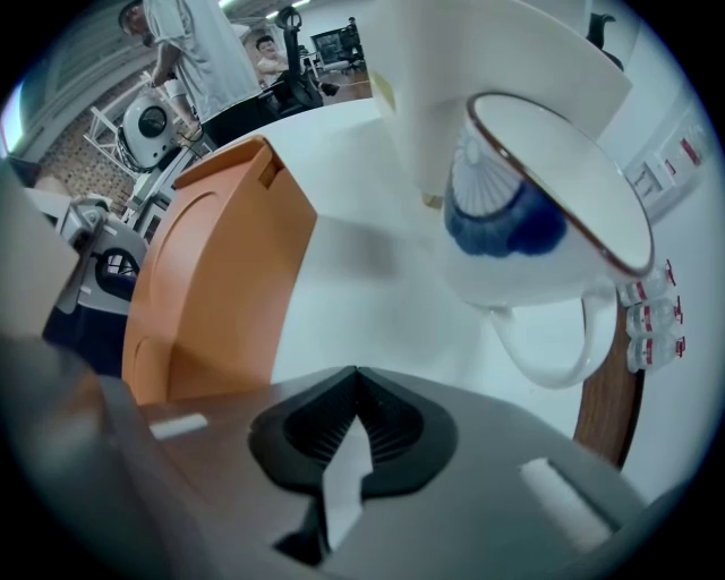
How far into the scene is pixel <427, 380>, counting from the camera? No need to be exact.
Around 98 mm
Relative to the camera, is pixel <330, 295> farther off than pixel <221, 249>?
Yes
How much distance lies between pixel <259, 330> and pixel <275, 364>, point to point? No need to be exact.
Around 34 mm
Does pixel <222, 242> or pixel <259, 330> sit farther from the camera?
Pixel <259, 330>
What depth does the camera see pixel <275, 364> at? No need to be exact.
Around 117 mm
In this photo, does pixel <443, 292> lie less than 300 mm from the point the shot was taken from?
Yes
